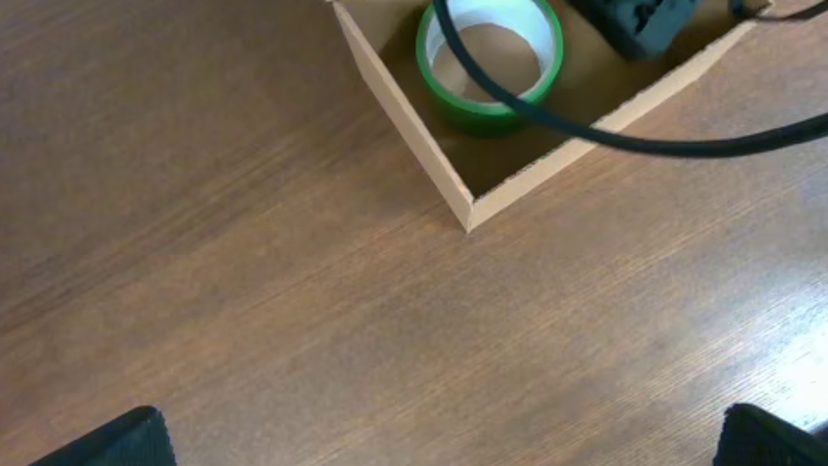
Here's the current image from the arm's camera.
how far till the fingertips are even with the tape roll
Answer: ~33.5 cm.
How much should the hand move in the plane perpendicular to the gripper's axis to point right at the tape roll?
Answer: Right: 2.8 cm, up: 4.8 cm.
